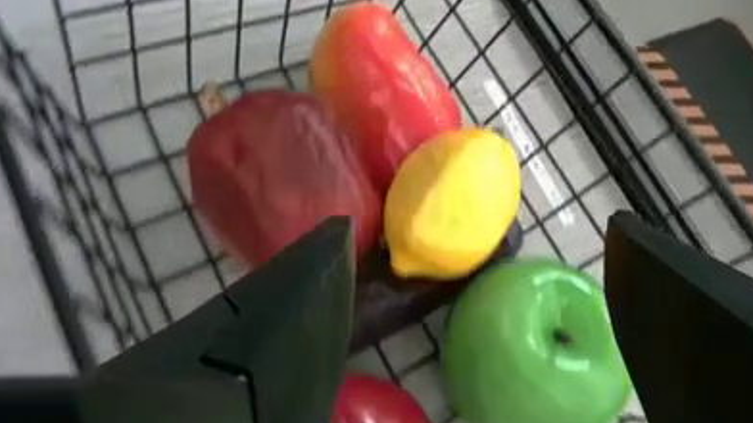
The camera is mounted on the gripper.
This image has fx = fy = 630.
Q: To move the green apple toward the middle of the image, do I slide it left or right?
A: left
Q: From the camera's own point of view, is the green apple toward its left or right?
A: right
Q: Seen from the reverse side of a transparent slide of this photo, which side of the dark red fruit seen at (275, 175) is the yellow pepper seen at (452, 200) on: right or left?
A: left
Q: Which is nearer to bumping into the bottom border of the picture: the green apple or the yellow pepper seen at (452, 200)?
A: the green apple
